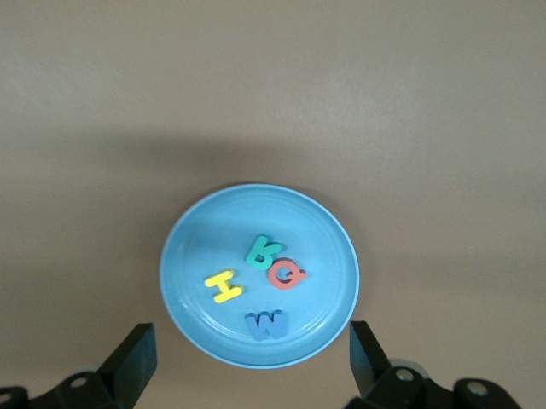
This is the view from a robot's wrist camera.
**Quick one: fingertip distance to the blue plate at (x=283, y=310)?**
about 0.197 m

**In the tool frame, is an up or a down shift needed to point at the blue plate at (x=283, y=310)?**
down

